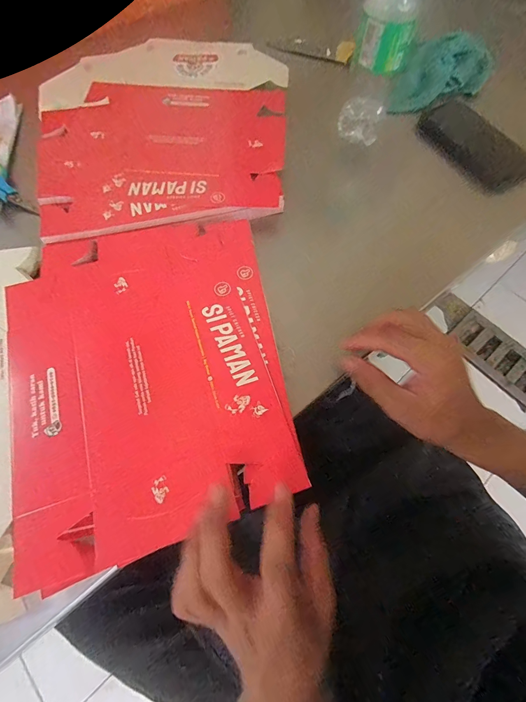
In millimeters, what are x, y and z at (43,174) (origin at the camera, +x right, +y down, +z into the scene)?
(-268, -215, 401)

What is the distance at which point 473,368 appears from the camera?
121.0 centimetres

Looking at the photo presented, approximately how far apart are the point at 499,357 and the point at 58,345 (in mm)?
1462

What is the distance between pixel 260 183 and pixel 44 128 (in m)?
0.303

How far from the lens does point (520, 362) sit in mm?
1250

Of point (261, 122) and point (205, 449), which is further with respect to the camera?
point (261, 122)

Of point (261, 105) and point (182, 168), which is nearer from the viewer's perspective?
point (182, 168)

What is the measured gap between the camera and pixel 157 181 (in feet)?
1.316

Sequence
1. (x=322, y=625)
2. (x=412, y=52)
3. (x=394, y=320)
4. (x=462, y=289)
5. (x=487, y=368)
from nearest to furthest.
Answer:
(x=322, y=625) → (x=394, y=320) → (x=412, y=52) → (x=487, y=368) → (x=462, y=289)

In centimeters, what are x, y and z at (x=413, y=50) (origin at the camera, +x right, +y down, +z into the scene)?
(22.4, -44.8, 49.1)

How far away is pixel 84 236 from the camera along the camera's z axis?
0.369 meters

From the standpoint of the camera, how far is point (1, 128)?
456 mm

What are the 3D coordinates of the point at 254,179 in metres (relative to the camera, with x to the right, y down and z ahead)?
(-0.010, -0.211, 0.405)

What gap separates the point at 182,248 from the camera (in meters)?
0.368

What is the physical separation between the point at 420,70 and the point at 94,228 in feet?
1.767

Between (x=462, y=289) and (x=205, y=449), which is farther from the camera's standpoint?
(x=462, y=289)

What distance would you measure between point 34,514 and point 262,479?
177mm

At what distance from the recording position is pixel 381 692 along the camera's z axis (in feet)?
1.009

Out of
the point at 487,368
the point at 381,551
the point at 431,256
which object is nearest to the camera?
the point at 381,551

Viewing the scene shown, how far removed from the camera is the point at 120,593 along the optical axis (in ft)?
1.199

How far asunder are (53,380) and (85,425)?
2.20 inches

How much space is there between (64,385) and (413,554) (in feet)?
1.351

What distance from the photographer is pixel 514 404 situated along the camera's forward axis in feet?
3.864
